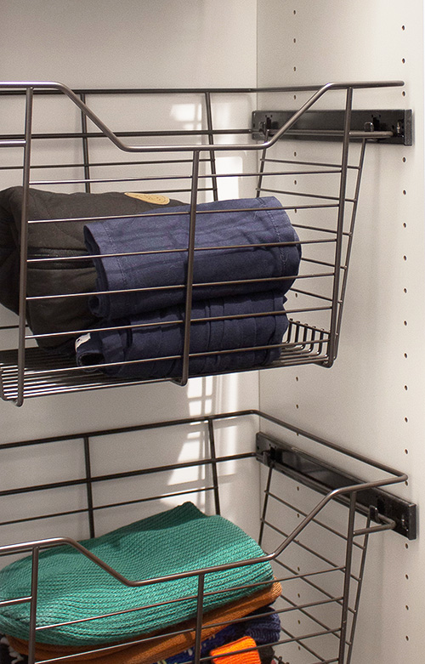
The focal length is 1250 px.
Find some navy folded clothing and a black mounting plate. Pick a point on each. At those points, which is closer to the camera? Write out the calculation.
Navy folded clothing: at (206, 259), depth ~ 155.7 cm
Black mounting plate: at (336, 480), depth ~ 185.5 cm
Depths: 155.7 < 185.5
Answer: navy folded clothing
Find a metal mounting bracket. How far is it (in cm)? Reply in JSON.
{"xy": [335, 126], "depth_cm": 178.6}
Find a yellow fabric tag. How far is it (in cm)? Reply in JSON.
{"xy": [150, 198], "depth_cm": 171.3}
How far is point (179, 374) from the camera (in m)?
1.58
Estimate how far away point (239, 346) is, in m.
1.59
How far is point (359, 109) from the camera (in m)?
1.75
